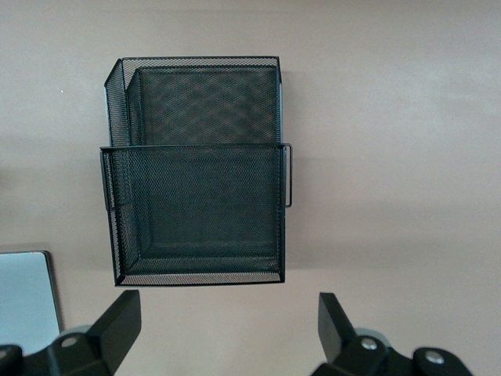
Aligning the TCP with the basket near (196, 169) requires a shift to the left.
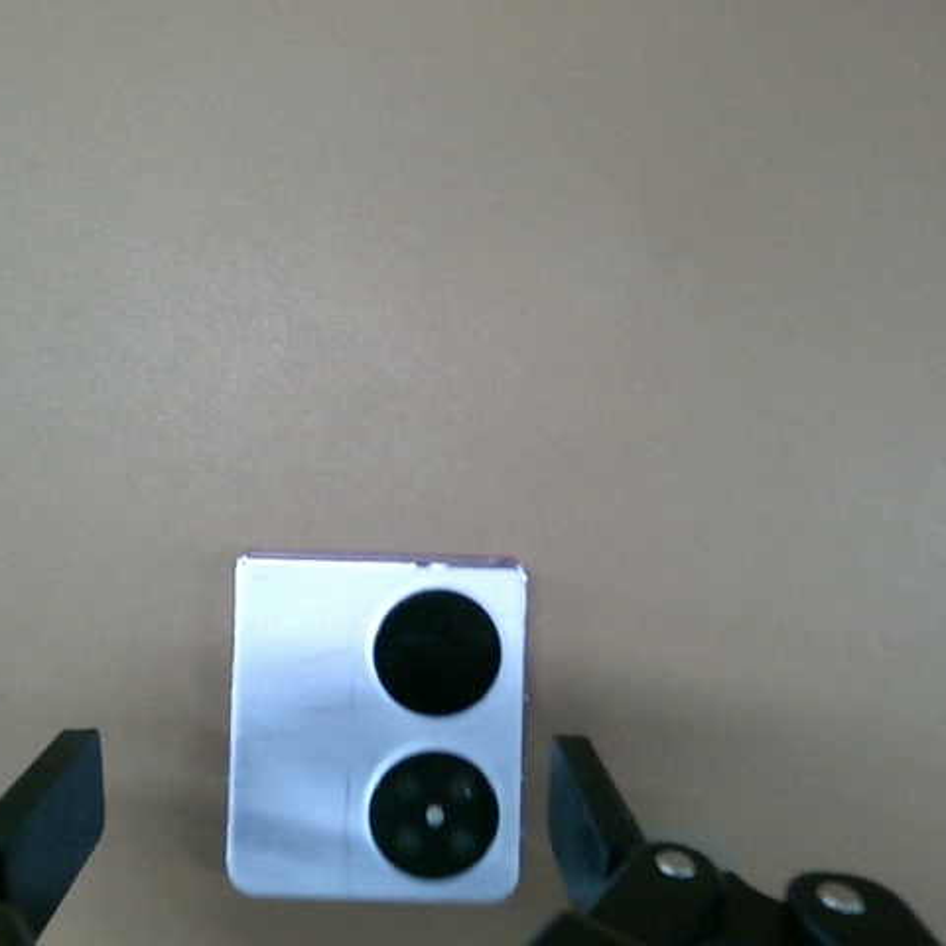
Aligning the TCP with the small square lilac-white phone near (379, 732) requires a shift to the right.
